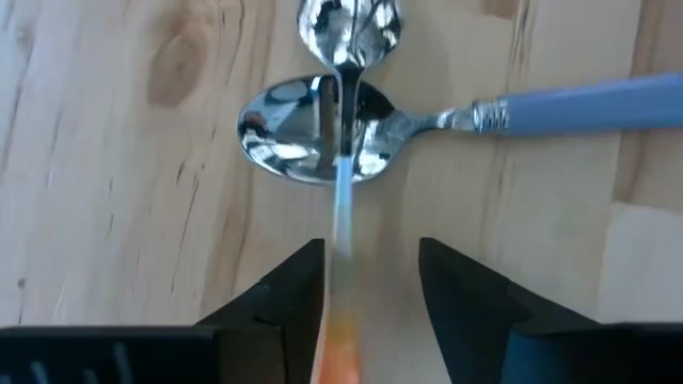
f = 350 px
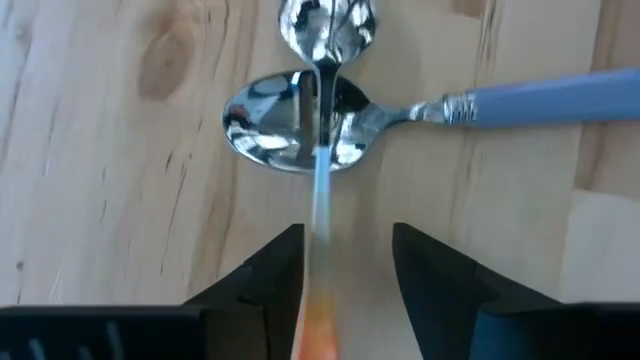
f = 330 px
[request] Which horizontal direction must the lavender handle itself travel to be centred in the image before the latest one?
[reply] left
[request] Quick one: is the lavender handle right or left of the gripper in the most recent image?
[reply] right
